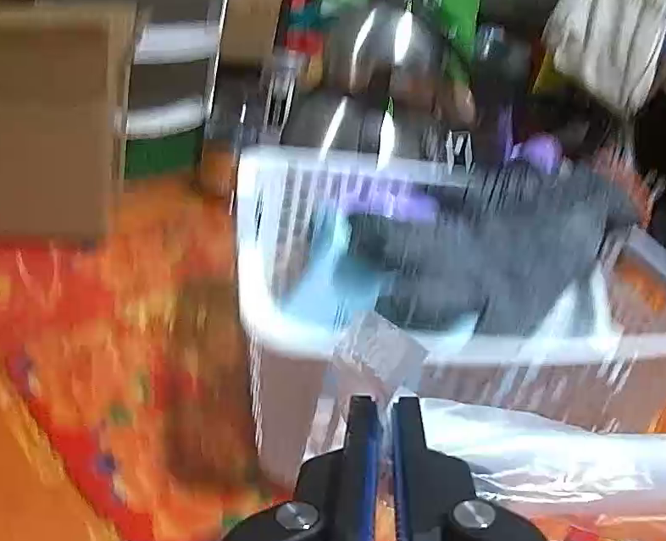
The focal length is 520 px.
> How far does the camera sit from the surface at [574, 379]?
10.4 in
> what is distance of the surface at [259, 339] to the camera
9.0 in
> The surface at [208, 340] or the surface at [45, 401]: which one is nearer the camera?
The surface at [45, 401]
> distance camera the surface at [531, 122]
49.5 in
